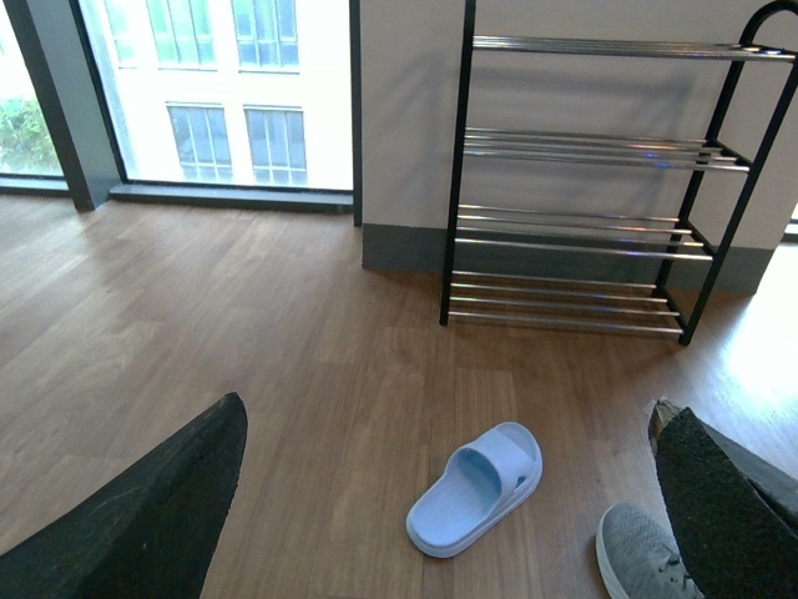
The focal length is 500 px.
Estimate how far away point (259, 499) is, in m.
0.669
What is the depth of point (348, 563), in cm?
59.4
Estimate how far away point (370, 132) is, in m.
1.019
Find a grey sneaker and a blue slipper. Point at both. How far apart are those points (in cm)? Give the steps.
Grey sneaker: at (636, 557), depth ≈ 56.0 cm
Blue slipper: at (476, 486), depth ≈ 64.9 cm
Gap across the image ≈ 17.5 cm
Depth gap = 64.9 − 56.0 = 8.9 cm
Distance = √(gap across the image² + depth gap²) = √(17.5² + 8.9²) = 19.6 cm
